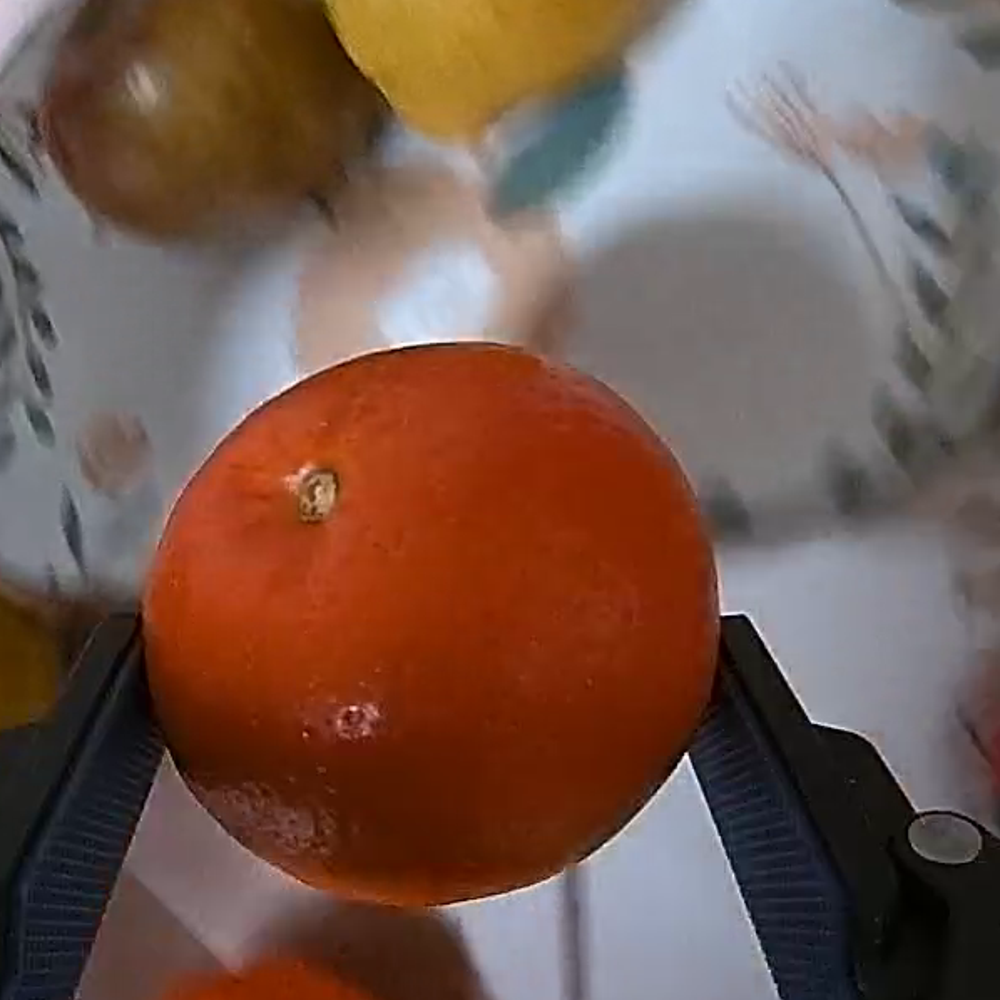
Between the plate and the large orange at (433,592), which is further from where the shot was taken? The plate
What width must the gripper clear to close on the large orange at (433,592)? 5.7 cm
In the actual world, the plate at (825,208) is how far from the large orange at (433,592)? 12.1 cm
